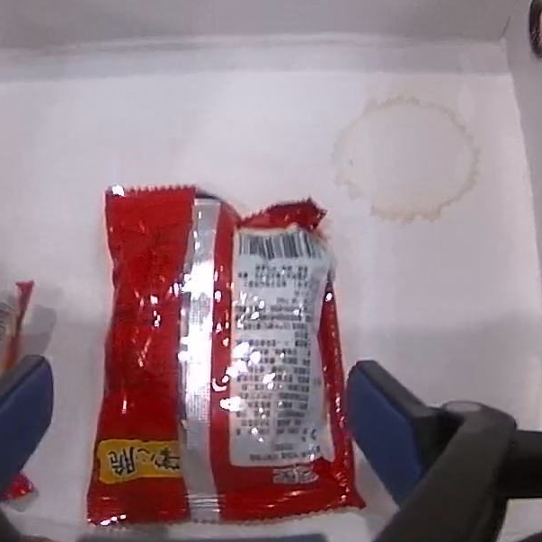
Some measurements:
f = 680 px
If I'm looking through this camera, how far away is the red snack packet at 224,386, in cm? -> About 20.7 cm.
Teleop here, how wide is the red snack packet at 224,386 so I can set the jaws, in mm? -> Probably around 77 mm.
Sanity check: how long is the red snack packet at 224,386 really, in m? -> Estimated 0.108 m.
